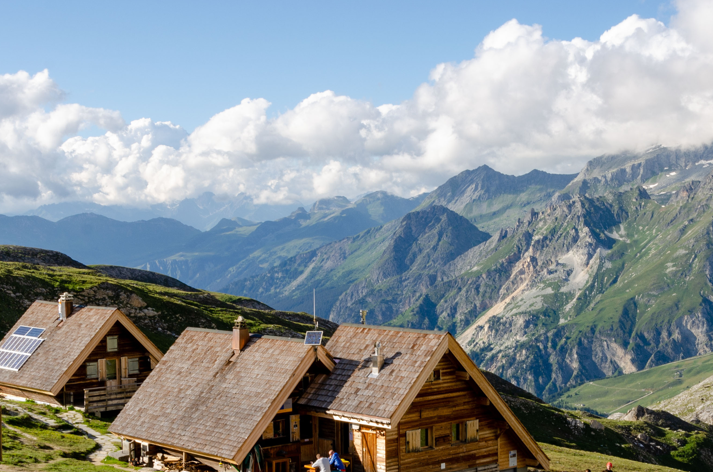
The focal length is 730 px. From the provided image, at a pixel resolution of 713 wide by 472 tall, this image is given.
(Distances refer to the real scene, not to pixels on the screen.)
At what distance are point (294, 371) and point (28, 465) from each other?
1465 cm

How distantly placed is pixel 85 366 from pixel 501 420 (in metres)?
34.7

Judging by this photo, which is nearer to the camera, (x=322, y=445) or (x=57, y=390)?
(x=322, y=445)

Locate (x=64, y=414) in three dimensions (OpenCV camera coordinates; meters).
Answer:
(-22.26, 13.93, 57.91)

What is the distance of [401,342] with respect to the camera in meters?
43.4

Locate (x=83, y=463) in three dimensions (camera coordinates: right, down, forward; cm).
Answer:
(-1584, 1345, 4359)

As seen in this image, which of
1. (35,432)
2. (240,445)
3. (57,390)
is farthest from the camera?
(57,390)

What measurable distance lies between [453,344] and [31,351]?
4004 cm

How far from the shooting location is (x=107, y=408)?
199ft

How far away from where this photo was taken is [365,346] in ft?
147

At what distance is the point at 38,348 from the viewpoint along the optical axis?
6423 cm

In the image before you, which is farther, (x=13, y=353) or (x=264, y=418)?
(x=13, y=353)

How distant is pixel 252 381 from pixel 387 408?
885 cm

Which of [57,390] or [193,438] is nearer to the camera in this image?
[193,438]

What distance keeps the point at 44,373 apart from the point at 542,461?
132 feet

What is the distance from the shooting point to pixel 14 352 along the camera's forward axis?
66.5 metres

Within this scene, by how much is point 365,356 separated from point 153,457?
1481 centimetres

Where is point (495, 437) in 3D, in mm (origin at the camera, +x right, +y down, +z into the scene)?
(8902, 12876, 44911)

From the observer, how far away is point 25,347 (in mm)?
65598

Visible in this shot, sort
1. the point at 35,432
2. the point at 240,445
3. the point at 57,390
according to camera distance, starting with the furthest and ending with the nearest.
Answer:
1. the point at 57,390
2. the point at 35,432
3. the point at 240,445

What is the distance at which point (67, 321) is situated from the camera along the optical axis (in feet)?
212

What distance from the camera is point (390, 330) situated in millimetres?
45390

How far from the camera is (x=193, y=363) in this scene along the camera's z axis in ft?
161
